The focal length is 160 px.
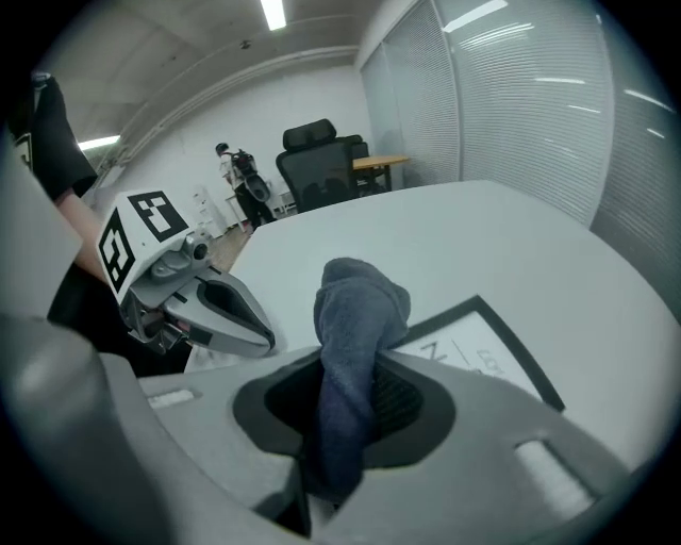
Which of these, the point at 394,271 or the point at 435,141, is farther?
the point at 435,141

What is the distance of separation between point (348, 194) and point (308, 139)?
45.8 cm

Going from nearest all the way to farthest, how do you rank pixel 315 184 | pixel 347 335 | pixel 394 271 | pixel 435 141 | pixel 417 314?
pixel 347 335 → pixel 417 314 → pixel 394 271 → pixel 315 184 → pixel 435 141

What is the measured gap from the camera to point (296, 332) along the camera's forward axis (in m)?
0.187

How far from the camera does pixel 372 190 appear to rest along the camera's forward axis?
2328 mm

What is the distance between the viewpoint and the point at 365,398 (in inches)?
2.63

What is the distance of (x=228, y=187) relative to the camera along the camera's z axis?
2.899 metres

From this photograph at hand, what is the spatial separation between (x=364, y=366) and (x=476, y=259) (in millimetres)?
252

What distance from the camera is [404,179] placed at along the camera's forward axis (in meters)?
2.173

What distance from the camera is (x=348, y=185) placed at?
105.5 cm

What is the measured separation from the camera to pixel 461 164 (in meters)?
1.061

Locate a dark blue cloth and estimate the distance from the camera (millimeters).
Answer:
(358, 316), 87 millimeters

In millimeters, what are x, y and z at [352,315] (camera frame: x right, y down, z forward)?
(6, 26, 87)

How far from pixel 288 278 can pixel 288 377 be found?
227 mm

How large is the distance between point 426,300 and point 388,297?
0.364 ft

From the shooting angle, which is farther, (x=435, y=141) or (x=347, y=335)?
(x=435, y=141)

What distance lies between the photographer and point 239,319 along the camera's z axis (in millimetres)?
131

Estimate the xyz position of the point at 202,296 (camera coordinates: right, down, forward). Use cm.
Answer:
(-12.9, 2.6, 12.0)
